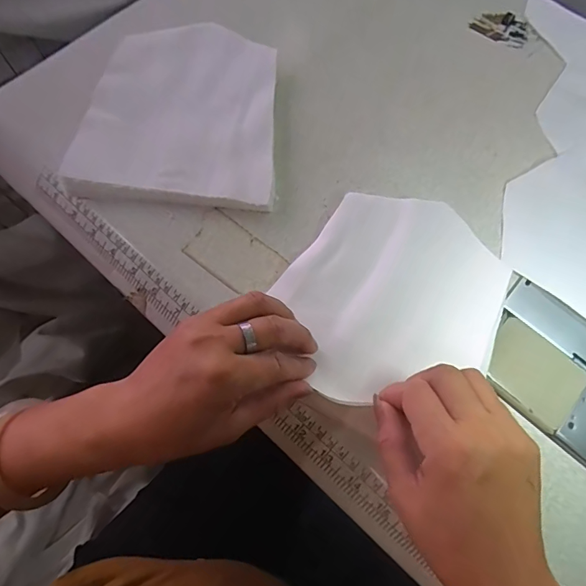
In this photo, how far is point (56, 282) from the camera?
682mm

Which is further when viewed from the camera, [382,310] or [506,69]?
[506,69]

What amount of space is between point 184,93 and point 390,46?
20.8 centimetres

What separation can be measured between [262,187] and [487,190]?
0.20 metres

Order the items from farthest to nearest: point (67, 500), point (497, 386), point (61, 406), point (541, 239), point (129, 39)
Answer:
point (67, 500), point (129, 39), point (541, 239), point (497, 386), point (61, 406)

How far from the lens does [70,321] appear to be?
0.63 meters

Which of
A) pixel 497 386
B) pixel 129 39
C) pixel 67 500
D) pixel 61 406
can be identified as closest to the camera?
pixel 61 406

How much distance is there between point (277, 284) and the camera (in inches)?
12.85

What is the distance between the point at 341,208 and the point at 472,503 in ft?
0.75

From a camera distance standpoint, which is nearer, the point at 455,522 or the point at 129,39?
the point at 455,522

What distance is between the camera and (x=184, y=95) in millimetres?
378

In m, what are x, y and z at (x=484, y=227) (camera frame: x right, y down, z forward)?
(0.161, -0.055, 0.355)

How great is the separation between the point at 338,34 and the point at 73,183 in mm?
287

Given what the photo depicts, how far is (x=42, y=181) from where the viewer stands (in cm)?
36.7

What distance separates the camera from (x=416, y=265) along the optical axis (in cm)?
33.2

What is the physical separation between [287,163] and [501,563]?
1.019 feet

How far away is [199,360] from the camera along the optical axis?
23.1 centimetres

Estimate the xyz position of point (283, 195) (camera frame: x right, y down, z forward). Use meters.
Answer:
(-0.008, -0.082, 0.356)

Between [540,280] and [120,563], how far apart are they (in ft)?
1.45

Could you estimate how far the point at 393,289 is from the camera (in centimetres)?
32.6

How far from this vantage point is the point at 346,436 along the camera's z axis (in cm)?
29.4

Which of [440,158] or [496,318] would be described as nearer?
[496,318]

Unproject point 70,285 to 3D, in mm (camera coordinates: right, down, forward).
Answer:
(-366, -12, 696)
